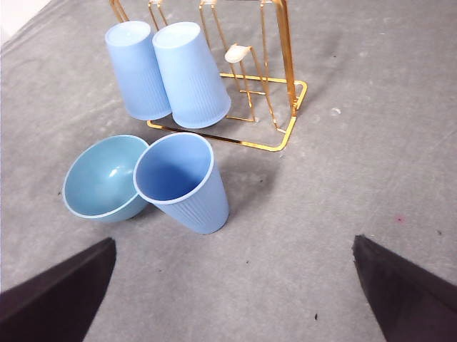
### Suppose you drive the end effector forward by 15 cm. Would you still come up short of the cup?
yep

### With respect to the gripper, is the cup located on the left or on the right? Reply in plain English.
It's left for the cup.

